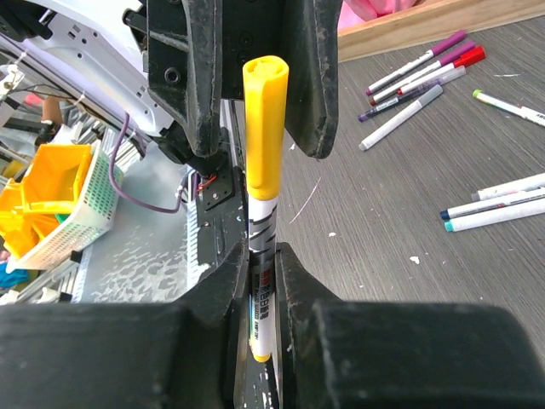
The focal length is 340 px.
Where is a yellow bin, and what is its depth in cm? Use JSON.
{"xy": [54, 181], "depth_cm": 82.2}
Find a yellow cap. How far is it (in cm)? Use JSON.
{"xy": [264, 72], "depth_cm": 8.6}
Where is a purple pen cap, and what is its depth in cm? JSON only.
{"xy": [458, 36], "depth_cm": 43.6}
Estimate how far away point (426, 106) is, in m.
0.427
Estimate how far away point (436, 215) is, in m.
0.352
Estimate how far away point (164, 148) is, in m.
0.558
